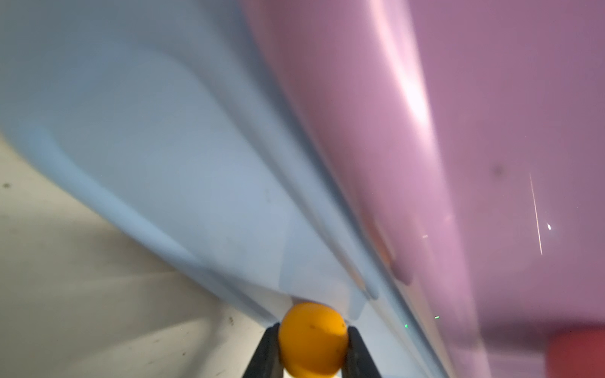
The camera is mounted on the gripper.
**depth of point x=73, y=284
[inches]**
Roughly 2.6 in.

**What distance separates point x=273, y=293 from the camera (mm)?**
I'd estimate 96 mm.

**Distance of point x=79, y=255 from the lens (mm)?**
Point x=79, y=255 sits about 68 mm away.

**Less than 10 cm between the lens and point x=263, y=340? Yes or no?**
Yes.

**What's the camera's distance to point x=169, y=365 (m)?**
0.086 m or so.

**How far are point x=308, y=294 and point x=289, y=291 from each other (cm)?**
Somewhere around 0.7 cm.

